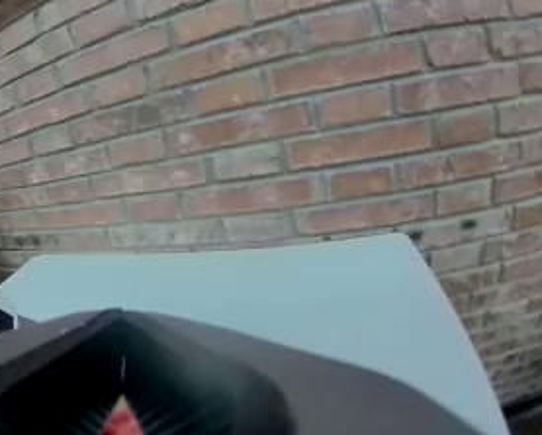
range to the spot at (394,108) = 44.9 centimeters
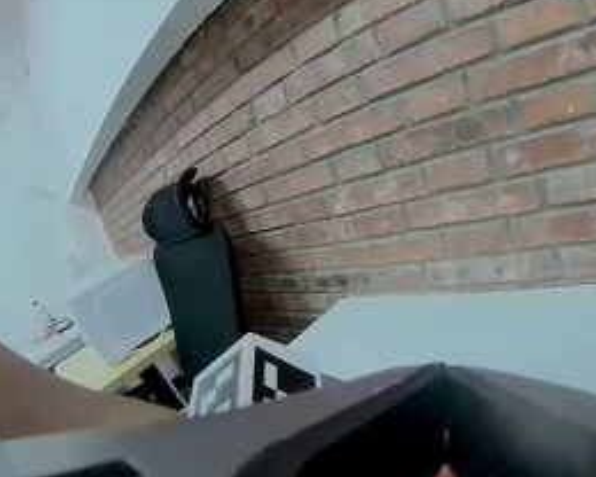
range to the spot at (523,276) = 45.2 centimeters
